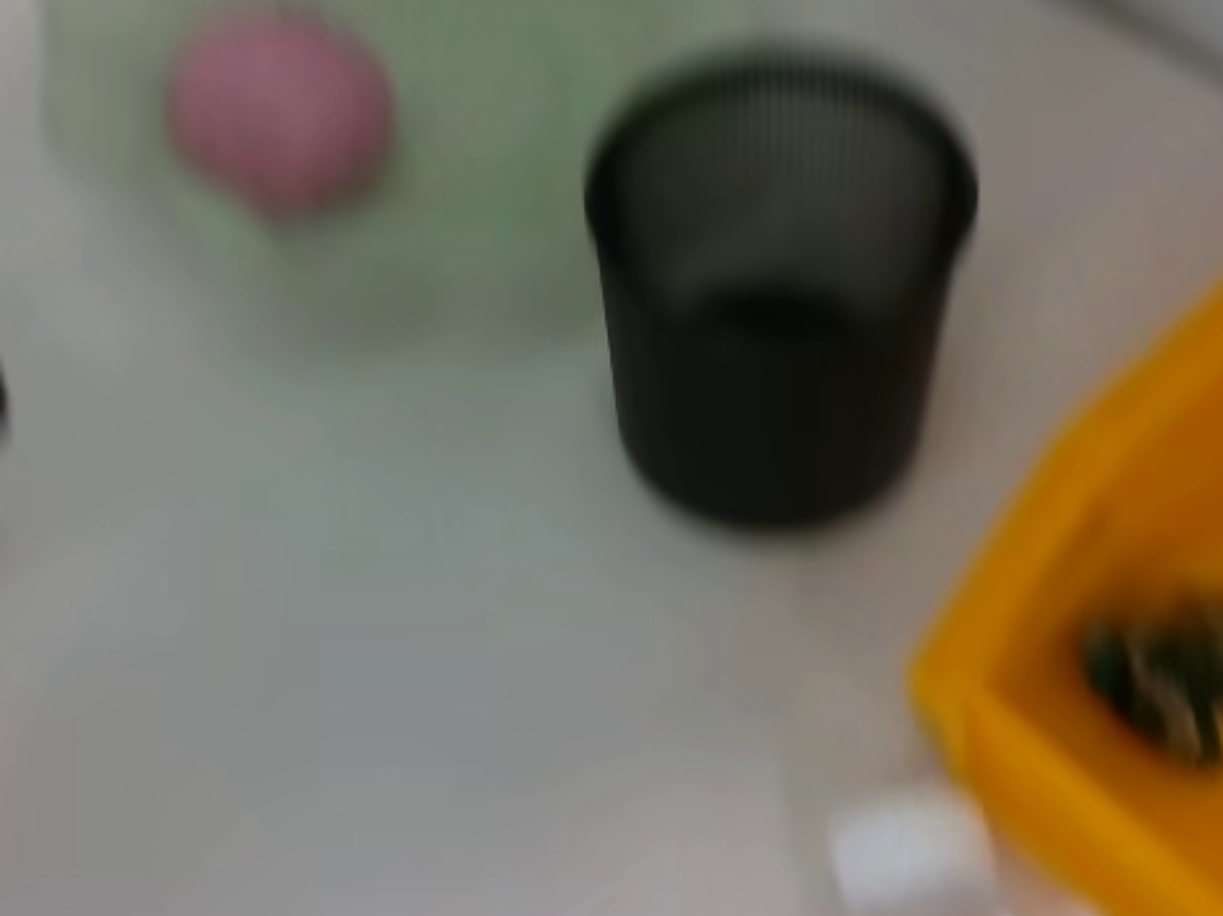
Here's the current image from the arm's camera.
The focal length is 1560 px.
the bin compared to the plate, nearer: bin
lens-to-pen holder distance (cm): 41.8
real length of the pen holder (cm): 11.6
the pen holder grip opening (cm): 7.6
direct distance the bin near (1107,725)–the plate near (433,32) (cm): 29.5
